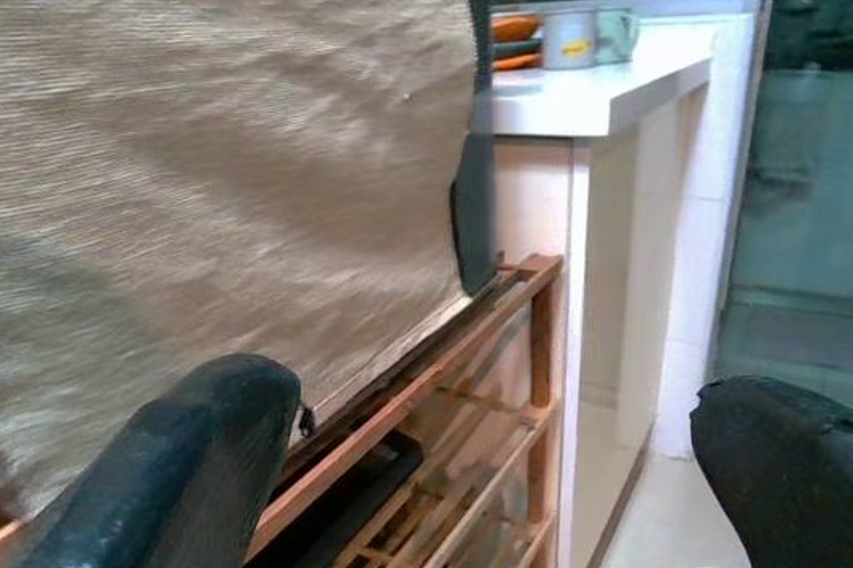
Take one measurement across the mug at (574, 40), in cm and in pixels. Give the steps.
Real span: about 7.6 cm
Opposite edges: (541, 40), (595, 40)
Span in the image = 595 - 541 = 54 px
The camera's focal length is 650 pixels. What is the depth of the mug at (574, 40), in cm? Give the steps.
Distance = focal length * real span / span in the image = 650 * 7.6 / 54 = 91.5 cm
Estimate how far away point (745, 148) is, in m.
1.051
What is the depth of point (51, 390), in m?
0.256
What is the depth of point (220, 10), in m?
0.282
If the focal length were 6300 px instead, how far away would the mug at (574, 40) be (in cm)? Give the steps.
Distance = focal length * real span / span in the image = 6300 * 7.6 / 54 = 886.7 cm
